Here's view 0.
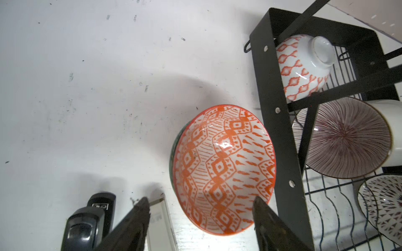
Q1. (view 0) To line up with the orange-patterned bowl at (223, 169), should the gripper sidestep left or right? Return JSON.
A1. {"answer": "right"}

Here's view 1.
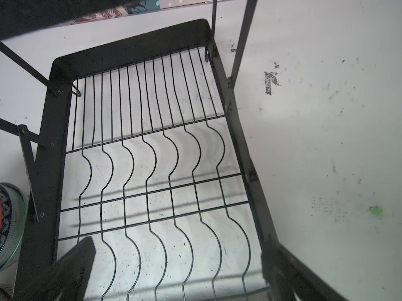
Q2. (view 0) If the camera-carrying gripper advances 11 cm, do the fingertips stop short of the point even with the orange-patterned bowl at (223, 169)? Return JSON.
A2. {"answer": false}

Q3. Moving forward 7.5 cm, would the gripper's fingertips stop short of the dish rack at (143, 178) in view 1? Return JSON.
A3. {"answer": true}

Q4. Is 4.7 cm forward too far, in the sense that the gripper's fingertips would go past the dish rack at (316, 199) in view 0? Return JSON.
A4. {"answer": false}

